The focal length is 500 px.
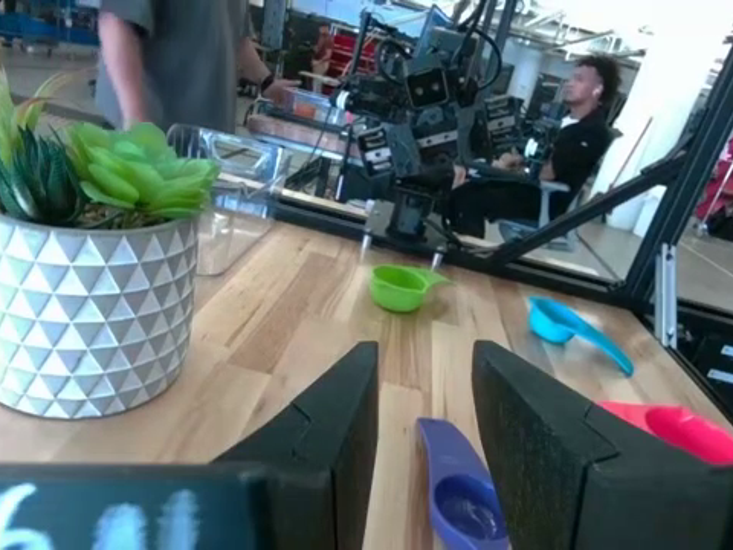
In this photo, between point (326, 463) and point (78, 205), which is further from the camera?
point (78, 205)

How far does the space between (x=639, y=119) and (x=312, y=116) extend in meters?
2.993

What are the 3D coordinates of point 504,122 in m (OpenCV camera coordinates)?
(0.155, -0.170, 0.548)

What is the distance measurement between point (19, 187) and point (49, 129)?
53mm

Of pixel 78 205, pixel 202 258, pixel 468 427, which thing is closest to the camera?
pixel 78 205

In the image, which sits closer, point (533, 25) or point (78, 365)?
point (78, 365)

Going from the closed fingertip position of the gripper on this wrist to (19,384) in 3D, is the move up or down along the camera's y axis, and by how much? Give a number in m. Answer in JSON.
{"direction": "down", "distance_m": 0.044}

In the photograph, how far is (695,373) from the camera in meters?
0.574

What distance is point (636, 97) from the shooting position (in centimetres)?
370.9

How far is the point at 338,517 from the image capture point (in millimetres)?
60

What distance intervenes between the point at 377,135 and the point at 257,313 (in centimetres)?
24.7

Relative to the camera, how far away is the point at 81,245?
10.41 inches

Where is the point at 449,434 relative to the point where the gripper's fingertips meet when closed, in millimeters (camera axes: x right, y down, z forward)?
(46, 96, 246)

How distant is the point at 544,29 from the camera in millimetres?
3808

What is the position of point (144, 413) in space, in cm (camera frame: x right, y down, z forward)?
(-14.6, 9.1, 32.9)

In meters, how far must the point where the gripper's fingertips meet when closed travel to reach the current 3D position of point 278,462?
0.057

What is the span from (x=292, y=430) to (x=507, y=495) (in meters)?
0.042

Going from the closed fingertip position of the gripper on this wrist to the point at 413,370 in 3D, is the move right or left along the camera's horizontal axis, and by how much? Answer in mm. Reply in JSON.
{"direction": "right", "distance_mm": 28}

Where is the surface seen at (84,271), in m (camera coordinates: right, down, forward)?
(-0.151, -0.002, 0.271)

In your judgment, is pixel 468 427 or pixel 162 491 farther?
pixel 468 427

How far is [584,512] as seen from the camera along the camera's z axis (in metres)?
0.059

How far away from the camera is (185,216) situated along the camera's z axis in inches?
12.14

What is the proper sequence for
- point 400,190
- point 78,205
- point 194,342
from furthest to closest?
1. point 400,190
2. point 194,342
3. point 78,205

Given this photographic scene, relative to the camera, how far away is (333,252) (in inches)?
26.76

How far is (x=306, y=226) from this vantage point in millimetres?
757

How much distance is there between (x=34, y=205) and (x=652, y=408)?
0.439 metres

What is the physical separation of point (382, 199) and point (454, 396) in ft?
1.224
